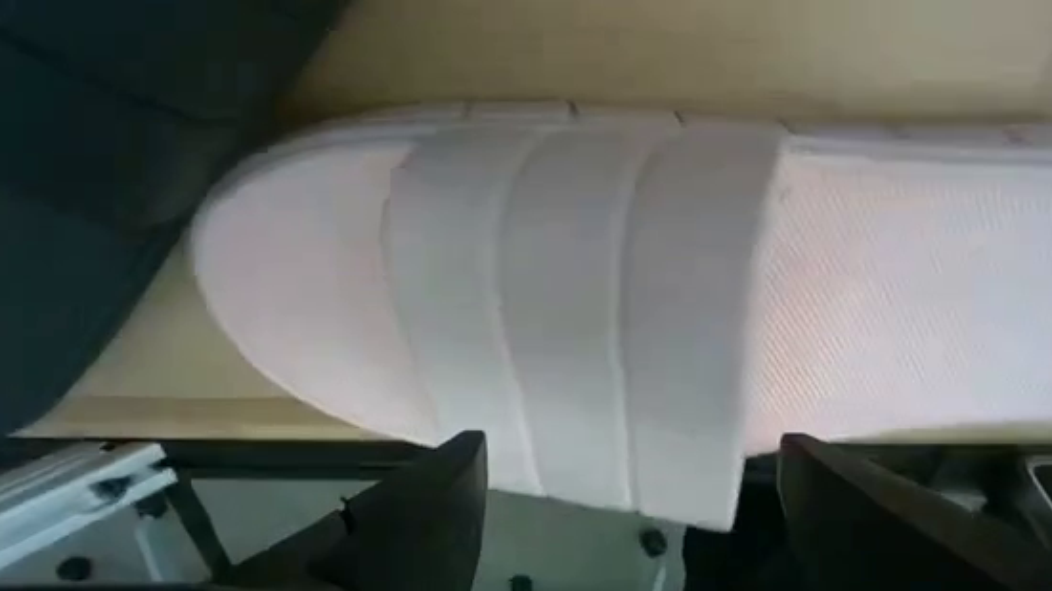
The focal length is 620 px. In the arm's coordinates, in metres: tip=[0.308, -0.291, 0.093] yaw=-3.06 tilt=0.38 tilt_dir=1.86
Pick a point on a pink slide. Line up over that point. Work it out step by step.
Pink slide: pixel (611, 306)
Where the gripper would land: (618, 360)
Offset right in the image ≈ -0.001 m
Offset up in the image ≈ 0.011 m
Image right, in the arm's axes = (cos(yaw), sin(yaw)) = (cos(-3.06), sin(-3.06)) = (-0.997, -0.082)
Image up, in the arm's axes = (-sin(yaw), cos(yaw)) = (0.082, -0.997)
Move = offset right · image right + offset up · image up = -0.001 · (-0.997, -0.082) + 0.011 · (0.082, -0.997) = (0.002, -0.011) m
New position = tip + move = (0.308, -0.291) + (0.002, -0.011) = (0.310, -0.302) m
Distance to move = √(0.002² + (-0.011)²) = 0.011 m
Lined up already (within 0.02 m)? 0.011 < 0.02, so yes
